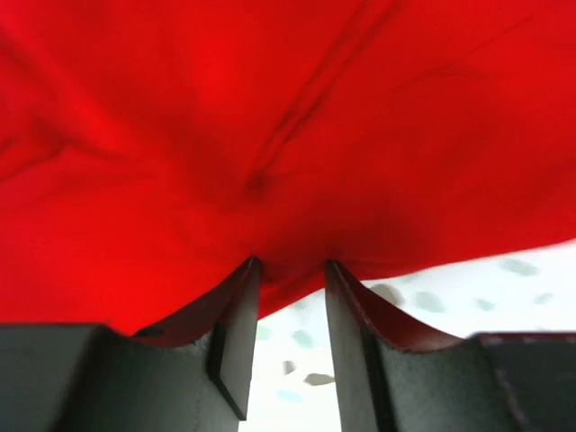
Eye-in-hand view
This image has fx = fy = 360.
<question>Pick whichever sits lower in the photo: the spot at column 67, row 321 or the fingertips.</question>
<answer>the spot at column 67, row 321</answer>
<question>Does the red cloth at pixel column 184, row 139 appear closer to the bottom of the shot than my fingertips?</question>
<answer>no</answer>
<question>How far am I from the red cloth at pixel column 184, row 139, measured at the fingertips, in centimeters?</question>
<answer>approximately 6.5 centimeters</answer>
